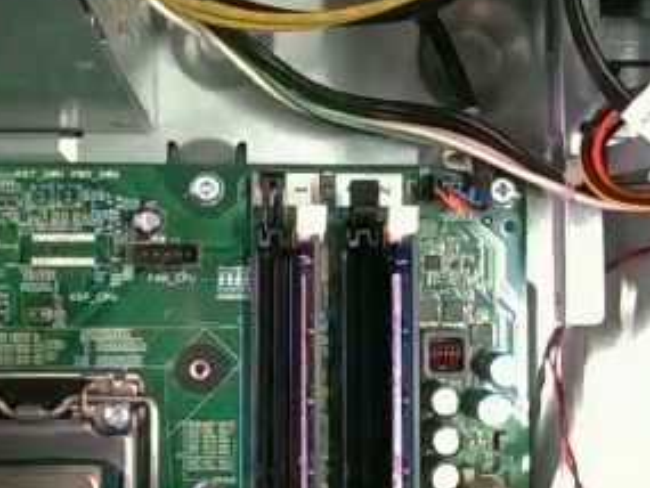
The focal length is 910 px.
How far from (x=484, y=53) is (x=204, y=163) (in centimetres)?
7.9

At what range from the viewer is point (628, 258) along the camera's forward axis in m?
0.246

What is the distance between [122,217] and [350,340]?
62 millimetres

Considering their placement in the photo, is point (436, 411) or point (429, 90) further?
point (429, 90)

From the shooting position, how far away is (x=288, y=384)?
21.4 centimetres

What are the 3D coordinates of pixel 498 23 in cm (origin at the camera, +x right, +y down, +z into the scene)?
(4.5, -5.8, 23.9)

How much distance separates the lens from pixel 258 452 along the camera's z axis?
21.5cm

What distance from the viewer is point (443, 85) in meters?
0.236

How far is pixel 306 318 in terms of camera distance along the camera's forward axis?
0.210 metres

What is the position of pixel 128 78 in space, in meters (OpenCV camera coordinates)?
(-0.037, -0.031, 0.169)

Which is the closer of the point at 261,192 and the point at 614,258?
the point at 261,192

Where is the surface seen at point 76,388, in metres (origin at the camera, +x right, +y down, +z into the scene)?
(-0.059, 0.034, 0.212)

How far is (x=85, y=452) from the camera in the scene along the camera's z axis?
20.9 cm

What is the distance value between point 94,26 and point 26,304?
0.104m

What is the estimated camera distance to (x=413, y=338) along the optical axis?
0.666 ft

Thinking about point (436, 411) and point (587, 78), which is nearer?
point (436, 411)

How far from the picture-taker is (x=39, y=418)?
0.687 ft

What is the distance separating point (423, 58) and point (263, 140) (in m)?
0.047

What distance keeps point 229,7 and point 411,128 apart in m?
0.053

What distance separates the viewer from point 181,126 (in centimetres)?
22.9

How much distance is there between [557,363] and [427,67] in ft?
0.274
